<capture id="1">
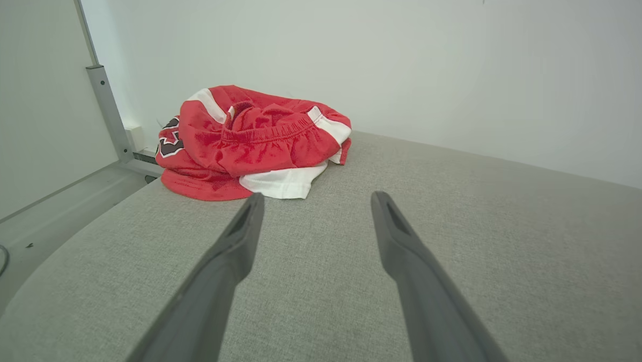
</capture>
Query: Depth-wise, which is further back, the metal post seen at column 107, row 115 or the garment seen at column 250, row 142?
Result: the metal post
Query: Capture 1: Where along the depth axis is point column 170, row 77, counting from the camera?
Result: about 79.2 cm
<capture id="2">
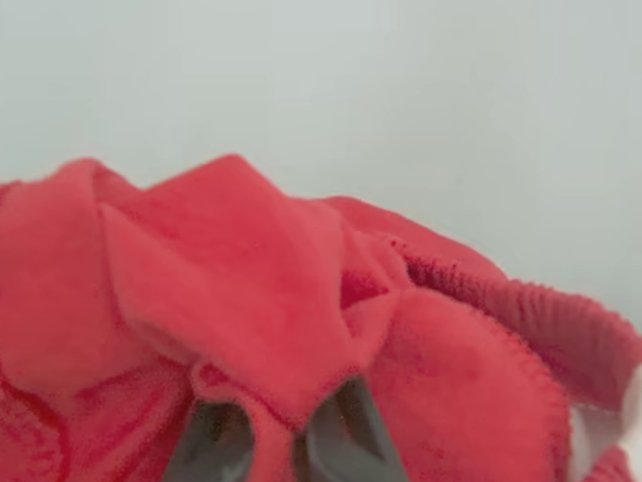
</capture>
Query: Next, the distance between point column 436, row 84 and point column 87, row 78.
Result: about 24.3 cm
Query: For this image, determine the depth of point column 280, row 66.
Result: about 47.4 cm
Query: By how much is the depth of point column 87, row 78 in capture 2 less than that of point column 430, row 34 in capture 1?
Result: 11.8 cm
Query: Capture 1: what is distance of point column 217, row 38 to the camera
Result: about 69.3 cm
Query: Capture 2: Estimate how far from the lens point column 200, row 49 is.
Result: about 45.2 cm
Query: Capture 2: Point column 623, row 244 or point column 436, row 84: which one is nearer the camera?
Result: point column 436, row 84
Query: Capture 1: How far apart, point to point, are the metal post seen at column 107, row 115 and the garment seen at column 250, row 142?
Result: about 76.8 cm
